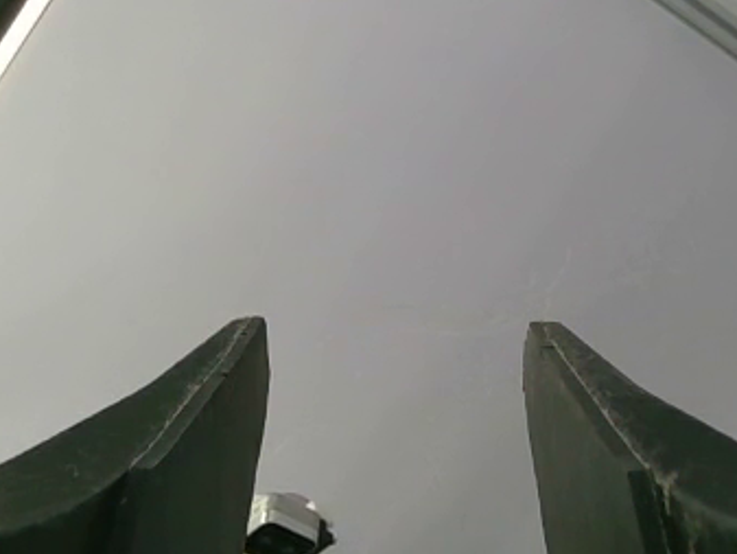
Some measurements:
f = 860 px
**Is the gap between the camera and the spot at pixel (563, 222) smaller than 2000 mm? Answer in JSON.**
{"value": true}

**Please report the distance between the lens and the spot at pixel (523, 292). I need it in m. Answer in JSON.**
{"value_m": 0.945}

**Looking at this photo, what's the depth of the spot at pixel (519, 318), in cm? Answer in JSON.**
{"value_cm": 94.9}

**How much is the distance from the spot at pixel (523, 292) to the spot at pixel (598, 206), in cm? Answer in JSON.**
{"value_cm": 12.4}

